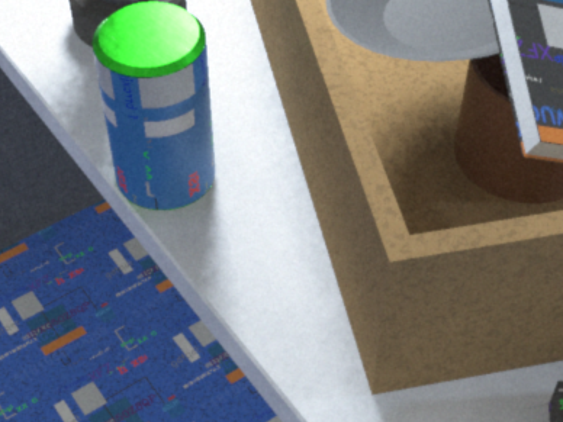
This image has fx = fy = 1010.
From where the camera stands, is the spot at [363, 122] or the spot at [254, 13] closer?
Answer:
the spot at [363, 122]
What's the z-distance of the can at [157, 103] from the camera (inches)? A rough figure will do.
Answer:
23 inches
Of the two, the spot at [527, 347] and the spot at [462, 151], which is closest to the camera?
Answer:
the spot at [527, 347]
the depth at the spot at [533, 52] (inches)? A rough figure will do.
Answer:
21 inches
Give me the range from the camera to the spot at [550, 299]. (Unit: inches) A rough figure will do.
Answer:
21 inches
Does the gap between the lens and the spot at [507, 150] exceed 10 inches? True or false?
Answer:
true
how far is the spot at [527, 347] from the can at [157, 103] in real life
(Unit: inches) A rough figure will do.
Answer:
10 inches
